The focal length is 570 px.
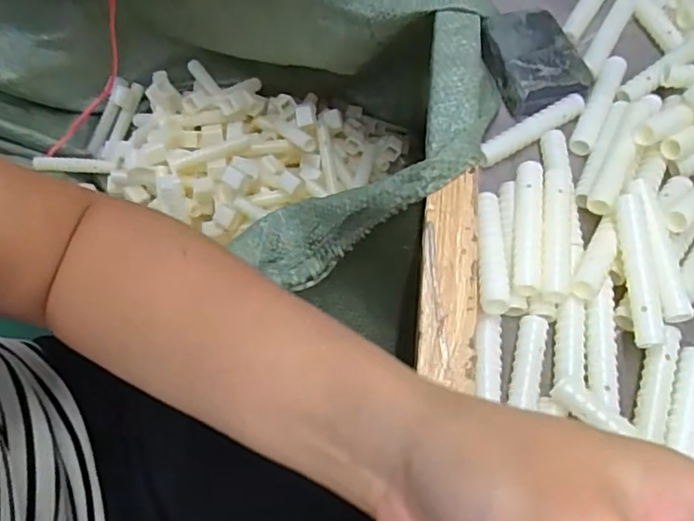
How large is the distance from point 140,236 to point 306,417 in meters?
0.128

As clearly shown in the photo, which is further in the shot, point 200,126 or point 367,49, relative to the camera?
point 200,126

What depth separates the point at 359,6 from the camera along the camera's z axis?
1.385 feet

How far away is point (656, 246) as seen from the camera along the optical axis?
29.5cm

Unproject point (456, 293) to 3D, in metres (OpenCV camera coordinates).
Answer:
(0.055, 0.017, 0.288)

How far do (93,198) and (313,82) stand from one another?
0.485 metres

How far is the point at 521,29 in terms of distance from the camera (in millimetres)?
370

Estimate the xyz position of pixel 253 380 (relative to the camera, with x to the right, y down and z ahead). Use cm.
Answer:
(-3.5, 4.5, 21.1)

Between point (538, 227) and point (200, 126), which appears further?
point (200, 126)

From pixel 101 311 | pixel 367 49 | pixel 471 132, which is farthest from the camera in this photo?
pixel 367 49

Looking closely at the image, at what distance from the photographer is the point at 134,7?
2.010 feet

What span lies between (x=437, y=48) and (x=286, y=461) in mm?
273

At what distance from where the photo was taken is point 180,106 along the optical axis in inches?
23.19

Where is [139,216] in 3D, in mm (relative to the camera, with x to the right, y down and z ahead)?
(-104, -22, 285)

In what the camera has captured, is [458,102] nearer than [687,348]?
No

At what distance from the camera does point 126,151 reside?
563 mm

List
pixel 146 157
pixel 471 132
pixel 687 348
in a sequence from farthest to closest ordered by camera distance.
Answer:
pixel 146 157
pixel 471 132
pixel 687 348

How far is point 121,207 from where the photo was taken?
0.287m

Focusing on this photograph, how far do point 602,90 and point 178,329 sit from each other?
0.299 metres

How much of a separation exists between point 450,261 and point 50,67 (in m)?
0.546

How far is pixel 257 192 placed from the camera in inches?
22.42

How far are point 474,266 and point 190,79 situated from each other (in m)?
0.477

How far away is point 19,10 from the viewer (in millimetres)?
600
